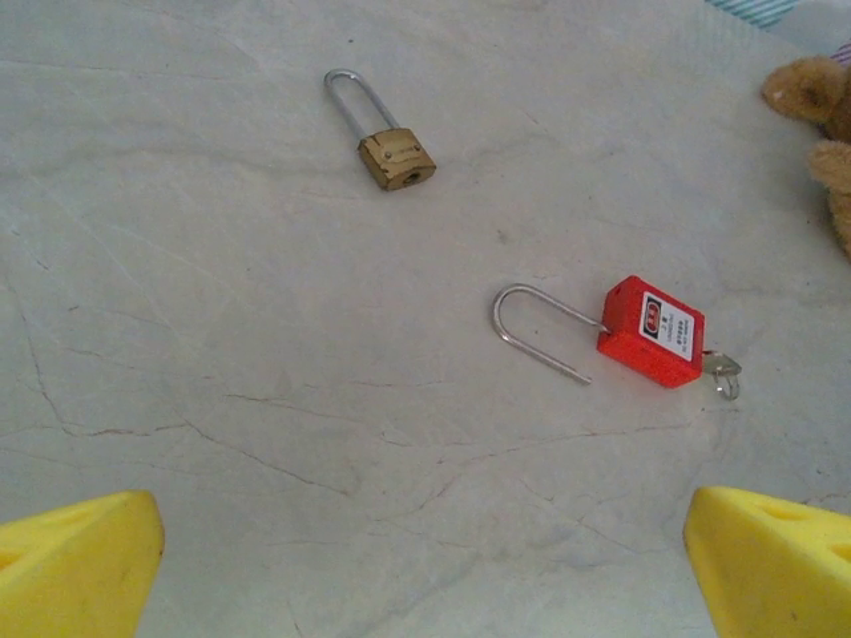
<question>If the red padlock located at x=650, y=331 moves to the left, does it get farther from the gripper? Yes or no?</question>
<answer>no</answer>
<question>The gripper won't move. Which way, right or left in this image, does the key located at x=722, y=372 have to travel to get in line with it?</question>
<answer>left</answer>
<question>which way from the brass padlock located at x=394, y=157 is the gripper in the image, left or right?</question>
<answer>right</answer>
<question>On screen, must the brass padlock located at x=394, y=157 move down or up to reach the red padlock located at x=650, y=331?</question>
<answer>down</answer>
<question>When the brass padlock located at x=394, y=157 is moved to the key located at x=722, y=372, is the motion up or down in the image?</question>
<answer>down</answer>
